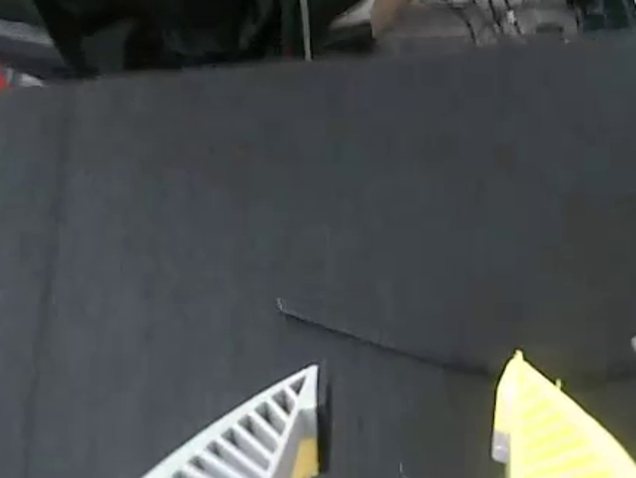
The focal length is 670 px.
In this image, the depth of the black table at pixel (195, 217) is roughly 10.0 inches.
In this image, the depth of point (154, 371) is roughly 9.1 inches.
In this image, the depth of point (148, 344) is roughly 9.2 inches.
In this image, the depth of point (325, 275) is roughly 9.5 inches.
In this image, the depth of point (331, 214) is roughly 9.9 inches.
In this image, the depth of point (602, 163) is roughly 10.0 inches.
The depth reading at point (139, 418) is 8.8 inches.
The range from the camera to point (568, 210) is 9.7 inches.
